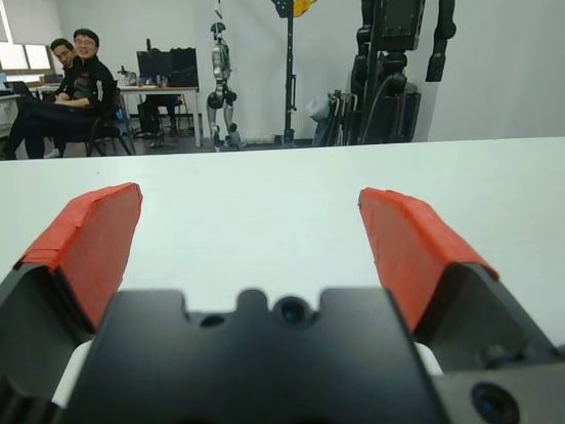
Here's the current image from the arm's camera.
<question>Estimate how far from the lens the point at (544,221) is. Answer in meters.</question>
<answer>The camera is 0.378m from the point at (544,221).</answer>
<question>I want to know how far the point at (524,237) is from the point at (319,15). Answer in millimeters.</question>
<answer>About 3771mm.</answer>
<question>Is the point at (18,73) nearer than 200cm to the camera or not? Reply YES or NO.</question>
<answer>NO</answer>
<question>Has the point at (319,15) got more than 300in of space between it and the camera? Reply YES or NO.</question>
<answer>NO</answer>
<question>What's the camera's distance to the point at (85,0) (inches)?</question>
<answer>Roughly 157.6in from the viewpoint.</answer>
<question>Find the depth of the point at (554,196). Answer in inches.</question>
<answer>18.2in from the camera.</answer>
